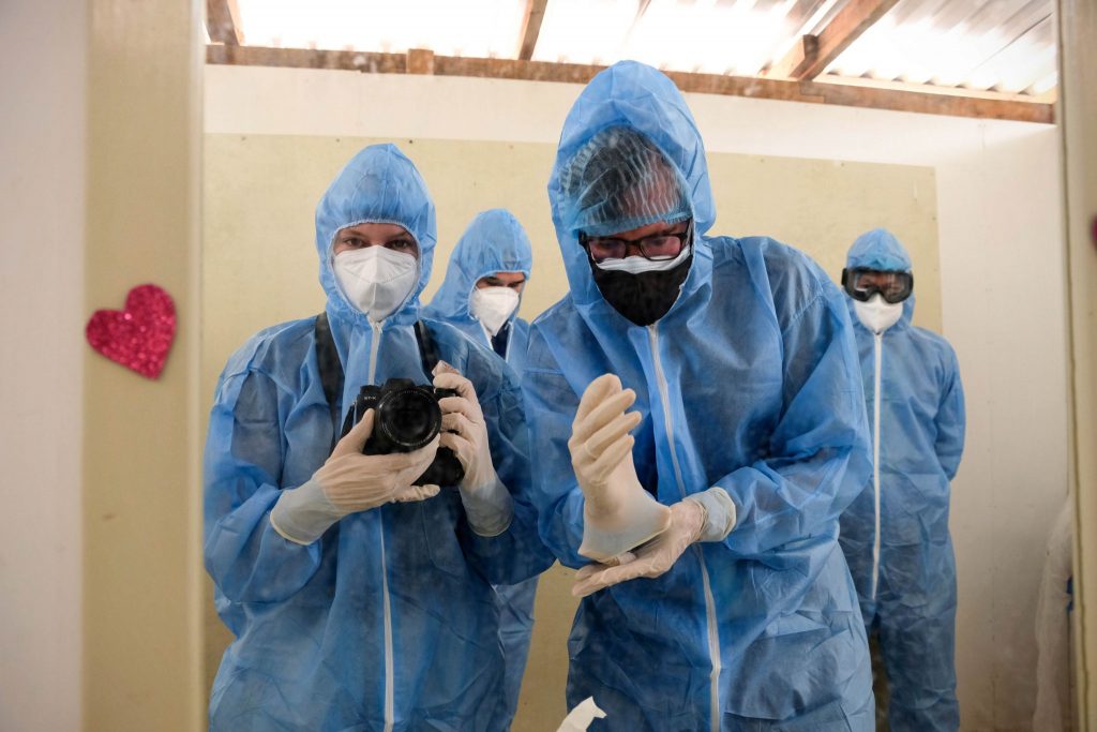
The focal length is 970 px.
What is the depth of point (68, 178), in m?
1.197
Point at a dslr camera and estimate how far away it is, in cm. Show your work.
Pixel: (406, 424)
Edges: (363, 386), (463, 476)
Apparent span = sqrt((463 - 363)**2 + (476 - 386)**2) = 135 px
Physical span ~ 17.3 cm
Depth = focal length * physical span / apparent span = 970 * 17.3 / 135 = 124.3 cm
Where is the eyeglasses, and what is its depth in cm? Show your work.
Pixel: (643, 244)
Edges: (581, 244), (689, 241)
Apparent span = sqrt((689 - 581)**2 + (244 - 241)**2) = 108 px
Physical span ~ 14.0 cm
Depth = focal length * physical span / apparent span = 970 * 14.0 / 108 = 125.7 cm
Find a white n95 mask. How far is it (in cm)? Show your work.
Pixel: (376, 279)
Edges: (334, 272), (414, 284)
Apparent span = sqrt((414 - 334)**2 + (284 - 272)**2) = 81 px
Physical span ~ 10.9 cm
Depth = focal length * physical span / apparent span = 970 * 10.9 / 81 = 130.5 cm
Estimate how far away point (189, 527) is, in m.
1.213
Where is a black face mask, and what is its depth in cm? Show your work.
Pixel: (642, 289)
Edges: (599, 290), (680, 288)
Apparent span = sqrt((680 - 599)**2 + (290 - 288)**2) = 81 px
Physical span ~ 10.5 cm
Depth = focal length * physical span / apparent span = 970 * 10.5 / 81 = 125.7 cm
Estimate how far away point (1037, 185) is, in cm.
147.4
